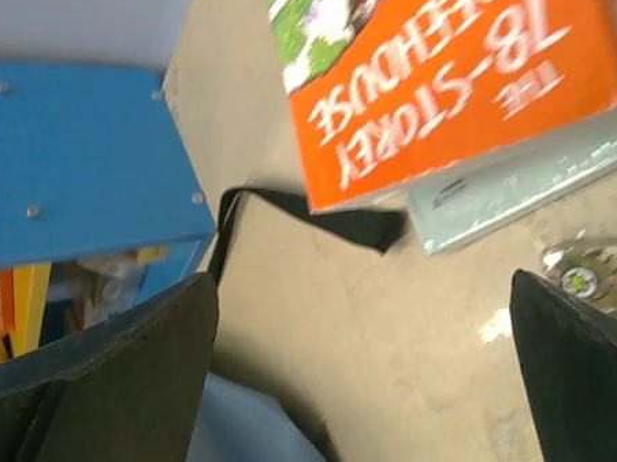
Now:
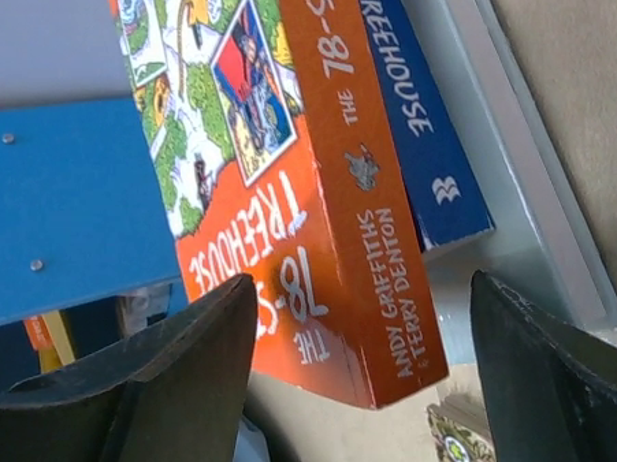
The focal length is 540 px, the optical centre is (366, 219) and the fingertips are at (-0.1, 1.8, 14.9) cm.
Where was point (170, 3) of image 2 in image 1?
out of view
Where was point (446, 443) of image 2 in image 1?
[565, 279]
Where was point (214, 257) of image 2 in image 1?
[360, 82]
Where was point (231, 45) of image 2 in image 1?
out of view
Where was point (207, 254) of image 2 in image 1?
[348, 85]
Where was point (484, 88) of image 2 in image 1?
out of view
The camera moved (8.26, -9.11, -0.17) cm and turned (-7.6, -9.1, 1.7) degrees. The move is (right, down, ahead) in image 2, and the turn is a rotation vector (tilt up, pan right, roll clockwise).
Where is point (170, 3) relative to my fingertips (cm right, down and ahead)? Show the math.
In image 1: out of view, so can't triangulate
Depth ~ 17.3 cm
Right of the camera = (x - centre x) * depth / focal length = (170 - 366) * 17.3 / 540 = -6.3 cm
Down from the camera = (y - centre y) * depth / focal length = (3 - 219) * 17.3 / 540 = -6.9 cm
Offset = (right, down, depth) - fingertips = (-6.3, -6.9, 17.3) - (-0.1, 1.8, 14.9) = (-6.2, -8.7, 2.4) cm
Between the fingers? no
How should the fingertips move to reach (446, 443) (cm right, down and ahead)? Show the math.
In image 1: (565, 279)
Lens distortion: small
With the camera's turn undone = (565, 279) rotated by (7.6, 9.1, -1.7) degrees = (669, 201)
Shift in y = 201 - 443 = -242 px
Pixels from centre = 201 - 219 = -18 px
Depth = (focal length * move down - pixels from centre * move ahead) / shift = (540 * (-9.11) - (-18) * (-0.17)) / (-242) = (-4919.4 - 3.06) / (-242) = -4922.46 / (-242) = 20.3 cm
Right of the camera = (x - centre x) * depth / focal length = (446 - 366) * 20.3 / 540 = 3.0 cm
Down from the camera = (y - centre y) * depth / focal length = (443 - 219) * 20.3 / 540 = 8.4 cm
Offset = (right, down, depth) - fingertips = (3.0, 8.4, 20.3) - (-0.1, 1.8, 14.9) = (3.1, 6.6, 5.4) cm
Between the fingers? no
